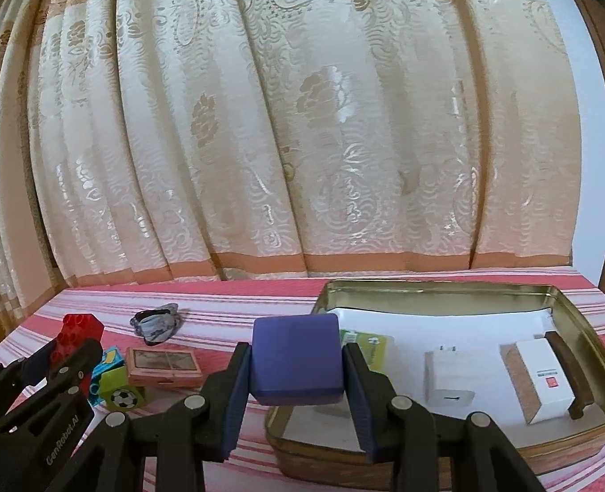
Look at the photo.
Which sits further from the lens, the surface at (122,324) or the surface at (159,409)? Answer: the surface at (122,324)
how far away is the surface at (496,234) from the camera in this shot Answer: ~0.354 metres
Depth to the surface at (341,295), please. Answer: ~0.296 metres
